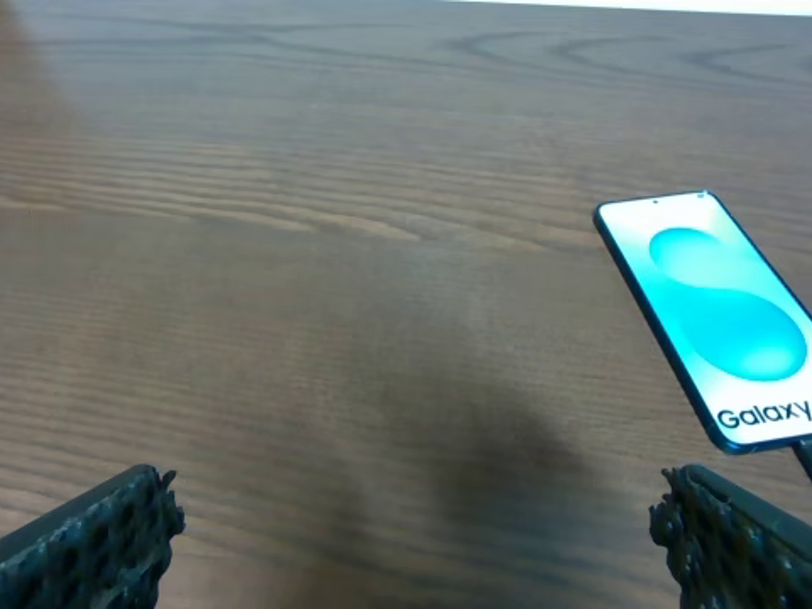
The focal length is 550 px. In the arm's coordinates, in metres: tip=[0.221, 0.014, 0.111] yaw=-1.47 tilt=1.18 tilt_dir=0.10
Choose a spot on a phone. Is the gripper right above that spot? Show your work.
Phone: pixel (775, 389)
Spot straight below the gripper: below the image
Offset right in the image ≈ 0.161 m
Offset up in the image ≈ 0.094 m
Image right, in the arm's axes = (cos(yaw), sin(yaw)) = (cos(-1.47), sin(-1.47)) = (0.101, -0.995)
Image up, in the arm's axes = (-sin(yaw), cos(yaw)) = (0.995, 0.101)
Move = offset right × image right + offset up × image up = 0.161 × (0.101, -0.995) + 0.094 × (0.995, 0.101) = (0.110, -0.151) m
Target = tip + move = (0.221, 0.014) + (0.110, -0.151) = (0.331, -0.137) m
Length of the move = √(0.110² + (-0.151)²) = 0.187 m
Lined up (within 0.02 m)? 0.187 ≥ 0.02, so no
